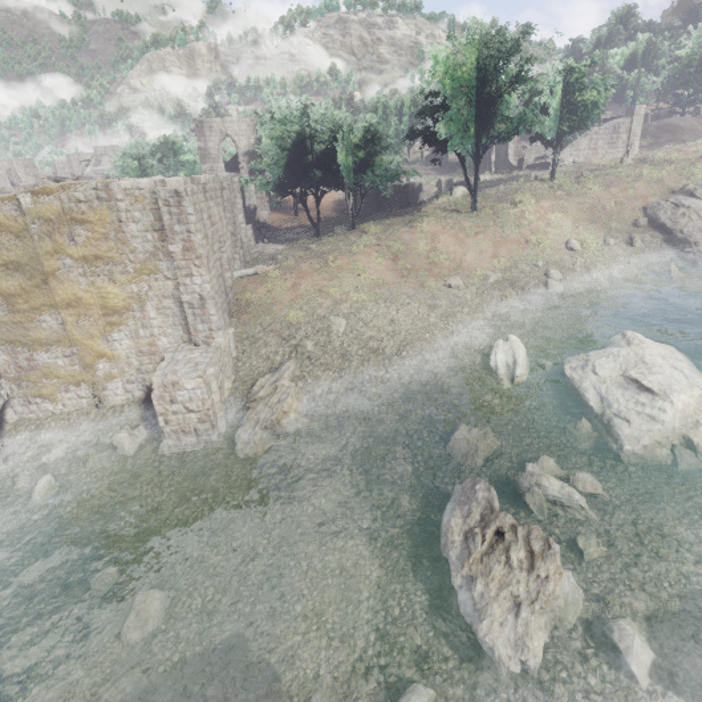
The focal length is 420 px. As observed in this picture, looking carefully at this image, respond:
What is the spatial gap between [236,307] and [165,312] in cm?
572

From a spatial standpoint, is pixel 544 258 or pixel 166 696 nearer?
pixel 166 696

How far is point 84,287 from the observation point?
18.1 m

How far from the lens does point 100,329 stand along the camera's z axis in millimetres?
18827

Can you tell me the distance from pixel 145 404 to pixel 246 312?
7107 millimetres

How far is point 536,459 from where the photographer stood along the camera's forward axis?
14129mm

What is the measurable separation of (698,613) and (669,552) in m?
1.62

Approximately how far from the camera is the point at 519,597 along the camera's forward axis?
30.5 feet

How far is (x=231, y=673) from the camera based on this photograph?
10448 mm

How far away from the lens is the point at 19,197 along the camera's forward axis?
1653cm

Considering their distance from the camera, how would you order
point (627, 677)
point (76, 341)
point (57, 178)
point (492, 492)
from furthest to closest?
point (57, 178) > point (76, 341) > point (492, 492) > point (627, 677)

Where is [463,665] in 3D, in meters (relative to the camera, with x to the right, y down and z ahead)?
(2.52, 6.94, 9.55)

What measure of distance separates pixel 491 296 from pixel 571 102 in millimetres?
21404

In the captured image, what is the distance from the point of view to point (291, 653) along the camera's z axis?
34.6 feet

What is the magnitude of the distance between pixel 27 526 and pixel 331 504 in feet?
35.4

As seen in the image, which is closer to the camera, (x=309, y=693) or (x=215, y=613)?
(x=309, y=693)

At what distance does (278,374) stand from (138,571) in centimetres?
879

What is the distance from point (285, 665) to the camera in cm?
1033

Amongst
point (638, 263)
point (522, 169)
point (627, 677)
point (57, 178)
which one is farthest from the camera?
point (522, 169)

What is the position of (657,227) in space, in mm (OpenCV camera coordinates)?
(23683, -9556, 31224)

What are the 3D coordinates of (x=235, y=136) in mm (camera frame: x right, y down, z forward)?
(-11758, -22113, 43418)

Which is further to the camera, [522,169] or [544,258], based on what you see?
[522,169]

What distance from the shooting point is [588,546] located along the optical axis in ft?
37.3
